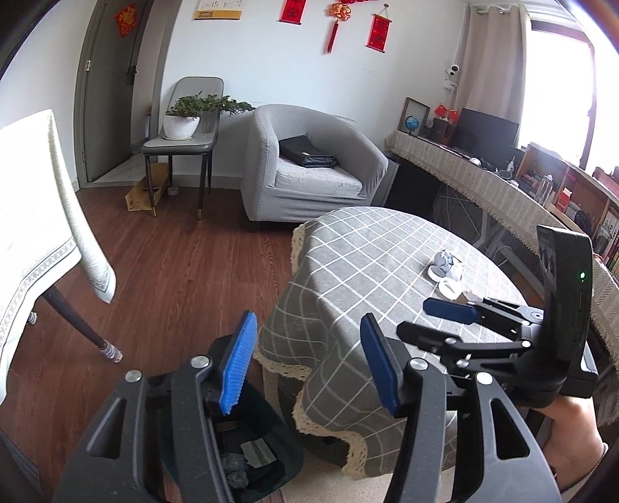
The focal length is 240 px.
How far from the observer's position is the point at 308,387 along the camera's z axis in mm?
257

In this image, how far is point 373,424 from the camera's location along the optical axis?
0.216 m

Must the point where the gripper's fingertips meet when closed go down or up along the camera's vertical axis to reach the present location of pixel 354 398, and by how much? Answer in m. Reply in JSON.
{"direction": "down", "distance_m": 0.106}

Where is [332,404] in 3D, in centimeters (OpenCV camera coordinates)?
(2.6, 15.7, 21.7)

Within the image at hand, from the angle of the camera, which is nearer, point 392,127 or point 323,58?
point 323,58

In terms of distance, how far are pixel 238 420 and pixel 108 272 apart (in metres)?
0.489

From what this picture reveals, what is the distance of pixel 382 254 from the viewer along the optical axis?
1.182ft

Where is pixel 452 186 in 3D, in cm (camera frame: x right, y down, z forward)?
(79.4, -38.2, 108.8)

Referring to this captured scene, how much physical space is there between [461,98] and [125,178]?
2888mm

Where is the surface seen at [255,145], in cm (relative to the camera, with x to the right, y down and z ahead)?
(-23.4, -49.8, 96.6)

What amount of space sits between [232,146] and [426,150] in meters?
1.293

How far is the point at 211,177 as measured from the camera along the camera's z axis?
1501mm

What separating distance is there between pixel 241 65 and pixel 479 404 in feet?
5.727

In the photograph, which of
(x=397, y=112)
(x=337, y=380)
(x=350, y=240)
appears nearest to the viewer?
(x=337, y=380)

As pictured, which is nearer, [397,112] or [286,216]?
[286,216]

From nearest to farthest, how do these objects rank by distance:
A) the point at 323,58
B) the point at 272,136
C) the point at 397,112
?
the point at 272,136 → the point at 323,58 → the point at 397,112

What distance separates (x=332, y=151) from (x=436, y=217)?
1014 millimetres

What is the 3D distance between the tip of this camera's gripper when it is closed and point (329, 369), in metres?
0.128

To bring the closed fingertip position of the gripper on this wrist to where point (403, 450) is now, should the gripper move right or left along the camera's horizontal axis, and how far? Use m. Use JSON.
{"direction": "right", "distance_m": 0.025}

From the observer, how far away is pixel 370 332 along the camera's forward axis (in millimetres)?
98

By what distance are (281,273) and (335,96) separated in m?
1.272

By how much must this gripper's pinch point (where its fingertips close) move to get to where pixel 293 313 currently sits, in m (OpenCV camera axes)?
(-0.017, 0.037, 0.165)

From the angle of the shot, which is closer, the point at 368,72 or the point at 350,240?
the point at 350,240

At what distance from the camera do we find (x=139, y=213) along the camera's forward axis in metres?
1.180

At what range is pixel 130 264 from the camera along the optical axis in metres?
0.862

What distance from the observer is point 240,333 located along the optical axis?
0.100 metres

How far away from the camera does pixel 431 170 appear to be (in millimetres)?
1251
